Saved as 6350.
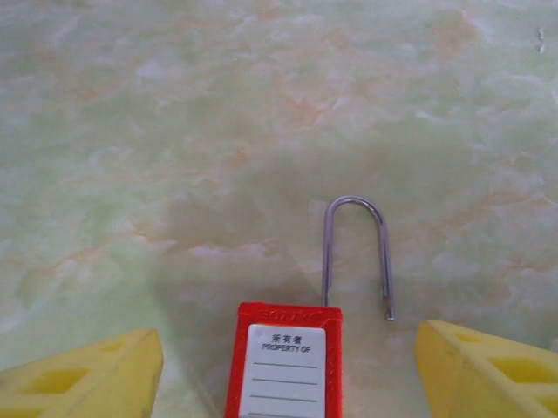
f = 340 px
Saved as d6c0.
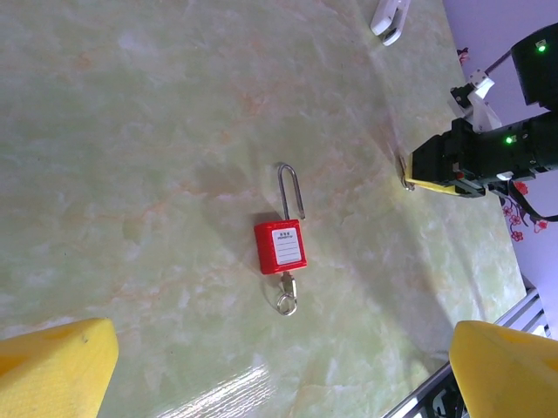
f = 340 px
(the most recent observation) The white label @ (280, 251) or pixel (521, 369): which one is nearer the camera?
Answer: pixel (521, 369)
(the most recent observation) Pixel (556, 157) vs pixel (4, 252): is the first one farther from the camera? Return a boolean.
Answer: True
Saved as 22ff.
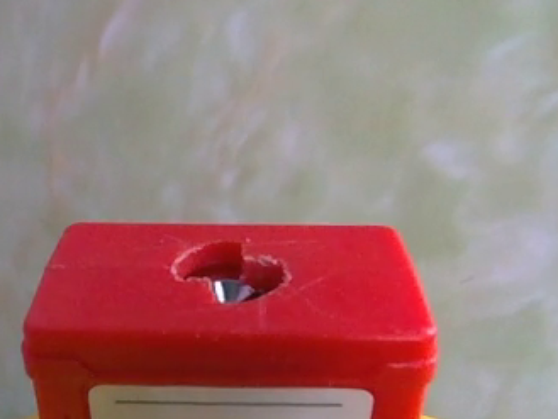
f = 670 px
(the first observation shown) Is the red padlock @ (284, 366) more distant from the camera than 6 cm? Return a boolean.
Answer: True
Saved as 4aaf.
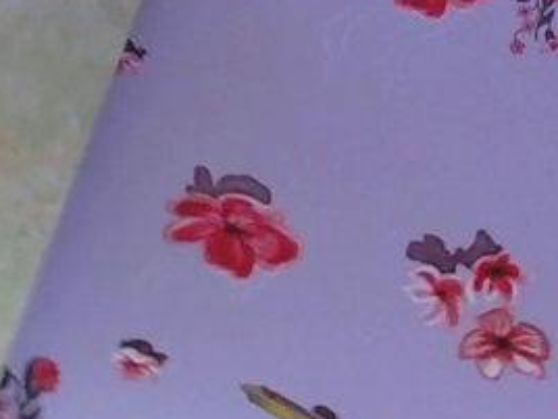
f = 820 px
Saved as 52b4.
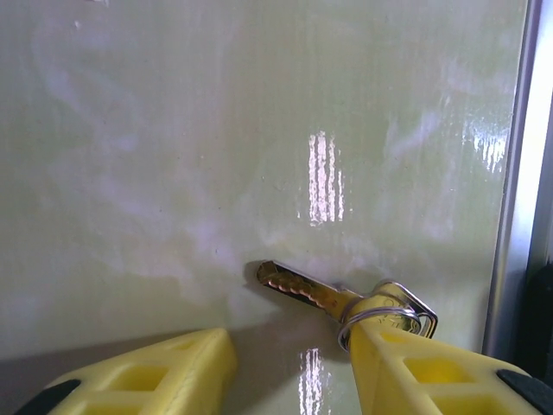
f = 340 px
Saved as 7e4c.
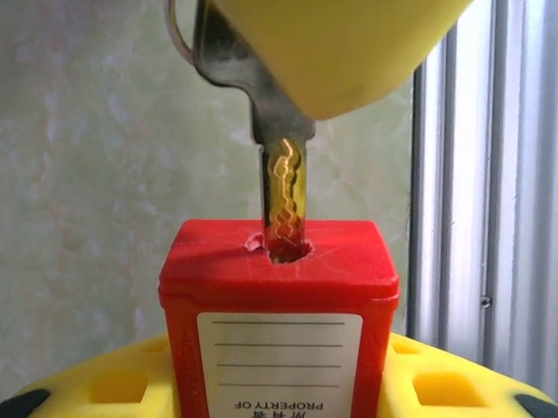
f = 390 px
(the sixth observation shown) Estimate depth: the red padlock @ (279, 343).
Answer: Roughly 6.5 cm from the viewpoint.
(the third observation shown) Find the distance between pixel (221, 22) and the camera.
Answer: Its depth is about 26.9 cm.
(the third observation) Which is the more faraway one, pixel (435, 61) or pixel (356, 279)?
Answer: The more distant is pixel (435, 61).
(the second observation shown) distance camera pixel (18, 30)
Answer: I'd say 23.6 cm.
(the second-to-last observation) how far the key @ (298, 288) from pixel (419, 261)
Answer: About 3.8 cm apart.
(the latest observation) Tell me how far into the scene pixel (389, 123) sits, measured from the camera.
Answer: About 25.6 cm.
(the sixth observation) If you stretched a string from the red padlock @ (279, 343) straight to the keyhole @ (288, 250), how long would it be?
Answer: 1.5 cm
